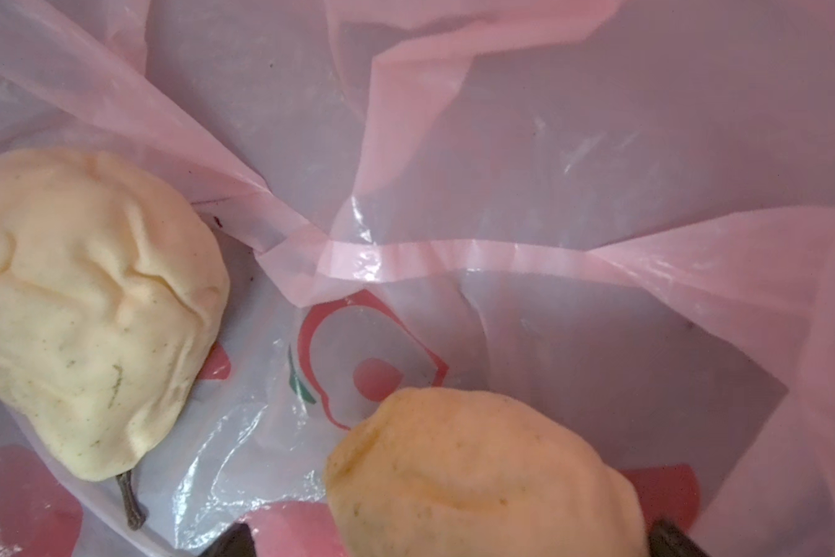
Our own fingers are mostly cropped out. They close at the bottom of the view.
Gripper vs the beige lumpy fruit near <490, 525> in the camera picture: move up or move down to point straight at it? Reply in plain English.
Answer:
In my own camera frame, to point at the beige lumpy fruit near <490, 525> I have to go up.
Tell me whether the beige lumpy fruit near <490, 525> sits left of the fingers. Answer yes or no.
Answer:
no
